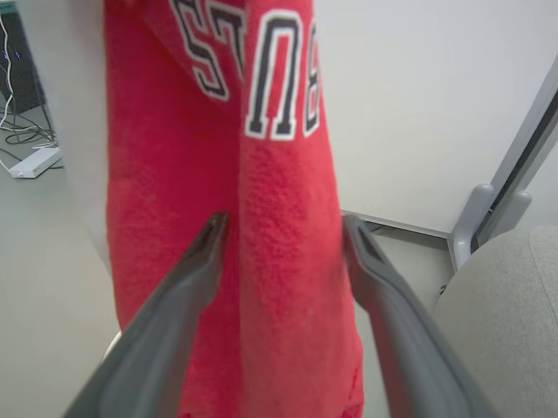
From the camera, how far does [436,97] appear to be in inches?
21.64

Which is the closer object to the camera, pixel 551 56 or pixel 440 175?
pixel 551 56

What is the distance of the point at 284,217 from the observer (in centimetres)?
8.5

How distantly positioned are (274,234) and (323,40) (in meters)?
0.592

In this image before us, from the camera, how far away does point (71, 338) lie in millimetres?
579

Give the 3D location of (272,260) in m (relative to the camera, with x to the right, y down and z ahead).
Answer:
(-0.002, 0.016, 0.088)

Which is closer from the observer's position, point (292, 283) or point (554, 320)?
point (292, 283)

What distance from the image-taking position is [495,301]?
332 millimetres

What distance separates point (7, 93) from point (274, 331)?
1.940 m

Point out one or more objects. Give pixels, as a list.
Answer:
- lettered jersey [278,173]

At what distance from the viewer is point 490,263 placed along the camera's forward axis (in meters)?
0.378

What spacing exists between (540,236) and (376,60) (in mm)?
414

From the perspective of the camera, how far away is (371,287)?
72 millimetres

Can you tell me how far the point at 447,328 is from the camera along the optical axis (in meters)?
0.429

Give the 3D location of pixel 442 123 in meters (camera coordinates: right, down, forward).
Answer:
(0.341, -0.178, 0.574)

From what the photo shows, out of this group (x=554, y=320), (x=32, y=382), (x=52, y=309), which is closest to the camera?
(x=554, y=320)

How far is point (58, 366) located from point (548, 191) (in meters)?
1.067

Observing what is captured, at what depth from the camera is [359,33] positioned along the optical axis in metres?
0.531
